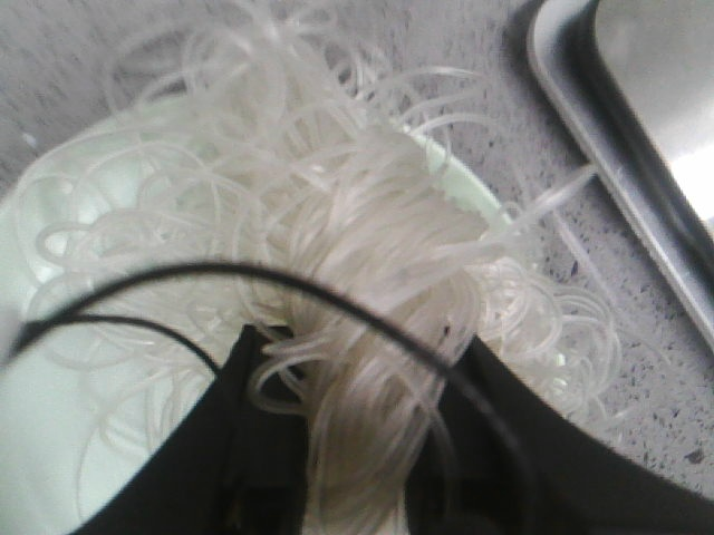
Find out if the spot at (x=668, y=360) is farther than 4 inches from the camera
Return a boolean.
true
Please report the distance between the lens and the spot at (x=11, y=18). In inches, please. Just the number.
7.1
What's the spatial distance between the spot at (x=668, y=360) and the spot at (x=11, y=18) in inches? Just the number.
10.5
what depth is the spot at (x=133, y=200) at
In inches, please. Just the number.
6.6
Say how far the spot at (x=133, y=200) is from the spot at (x=297, y=264). In inches, please. Just the number.
3.2
Depth to the spot at (x=563, y=457), please. In inches, please. Just the number.
2.9
Between the spot at (x=297, y=264) and the spot at (x=102, y=171), which is nearer the lens?
spot at (x=297, y=264)
